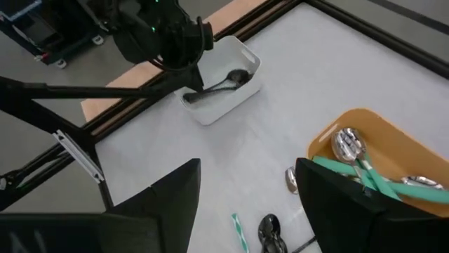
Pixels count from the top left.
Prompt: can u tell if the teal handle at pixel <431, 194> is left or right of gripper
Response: Confirmed: right.

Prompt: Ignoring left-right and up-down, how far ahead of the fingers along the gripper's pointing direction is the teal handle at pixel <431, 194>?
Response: About 181 millimeters along the axis.

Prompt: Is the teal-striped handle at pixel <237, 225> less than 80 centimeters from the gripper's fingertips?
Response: yes

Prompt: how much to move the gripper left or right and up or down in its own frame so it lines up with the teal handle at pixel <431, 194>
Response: Shift 293 millimeters to the right and 153 millimeters down.

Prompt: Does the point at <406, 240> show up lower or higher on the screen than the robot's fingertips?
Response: The point at <406, 240> is lower in the image.

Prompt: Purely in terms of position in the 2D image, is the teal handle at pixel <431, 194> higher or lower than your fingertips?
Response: The teal handle at pixel <431, 194> is lower in the 2D image.

